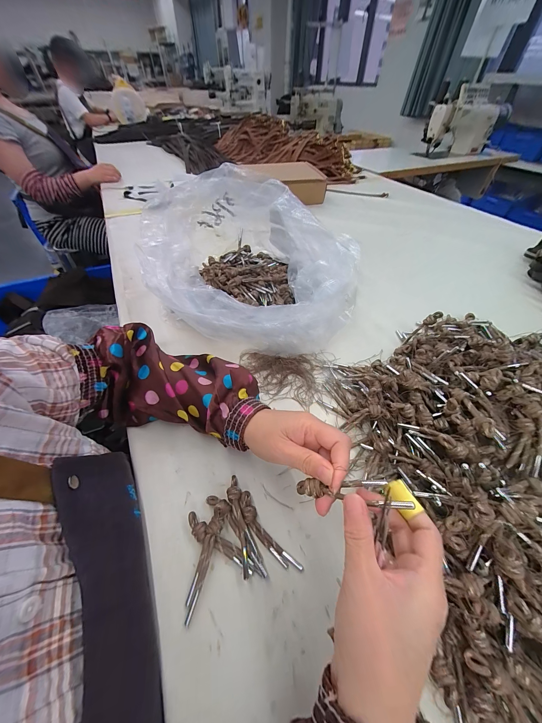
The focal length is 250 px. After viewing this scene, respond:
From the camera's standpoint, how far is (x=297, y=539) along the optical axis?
264 mm

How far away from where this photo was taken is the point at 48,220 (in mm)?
1234

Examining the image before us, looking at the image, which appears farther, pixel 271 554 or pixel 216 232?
pixel 216 232

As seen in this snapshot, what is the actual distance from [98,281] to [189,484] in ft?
4.183

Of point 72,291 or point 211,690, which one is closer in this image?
point 211,690

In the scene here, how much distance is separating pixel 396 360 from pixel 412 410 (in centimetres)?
9.4

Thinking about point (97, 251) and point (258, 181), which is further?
point (97, 251)

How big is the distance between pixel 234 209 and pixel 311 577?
2.117 feet

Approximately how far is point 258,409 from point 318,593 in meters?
0.183

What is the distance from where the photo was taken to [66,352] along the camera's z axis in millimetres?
266

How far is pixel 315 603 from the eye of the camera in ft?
0.762

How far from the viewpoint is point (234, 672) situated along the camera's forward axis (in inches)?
7.95

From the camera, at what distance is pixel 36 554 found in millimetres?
175

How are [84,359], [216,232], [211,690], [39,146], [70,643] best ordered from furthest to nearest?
[39,146]
[216,232]
[84,359]
[211,690]
[70,643]

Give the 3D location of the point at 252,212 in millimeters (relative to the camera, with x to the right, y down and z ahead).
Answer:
(-41, -325, 538)

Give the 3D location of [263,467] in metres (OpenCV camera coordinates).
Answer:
(-0.010, 0.132, 0.309)

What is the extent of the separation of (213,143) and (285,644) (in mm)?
2239

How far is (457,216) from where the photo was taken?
82.1 centimetres

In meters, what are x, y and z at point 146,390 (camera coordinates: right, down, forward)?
(-0.153, 0.035, 0.302)

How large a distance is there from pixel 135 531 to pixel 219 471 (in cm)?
9.9

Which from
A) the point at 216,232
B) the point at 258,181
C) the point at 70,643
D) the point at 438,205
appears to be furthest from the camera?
the point at 438,205

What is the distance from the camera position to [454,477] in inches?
10.18

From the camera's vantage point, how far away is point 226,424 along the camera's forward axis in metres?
0.262
